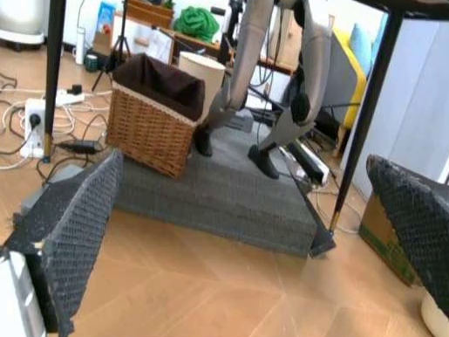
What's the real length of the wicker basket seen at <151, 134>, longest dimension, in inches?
approx. 11.6 in
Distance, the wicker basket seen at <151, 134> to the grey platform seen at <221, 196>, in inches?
approx. 12.0 in
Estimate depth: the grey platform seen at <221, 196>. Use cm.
approx. 104.0 cm
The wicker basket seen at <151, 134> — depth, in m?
approx. 1.003 m
